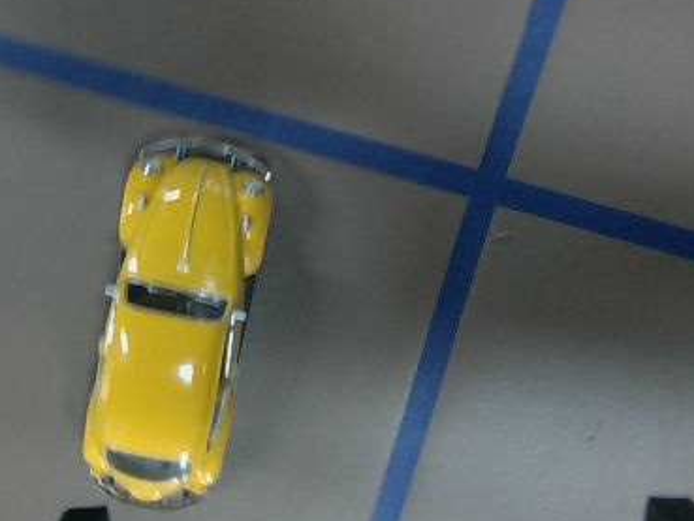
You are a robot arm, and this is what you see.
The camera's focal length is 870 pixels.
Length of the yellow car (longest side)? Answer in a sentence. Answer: That's around 120 millimeters.
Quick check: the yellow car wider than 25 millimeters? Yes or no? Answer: yes
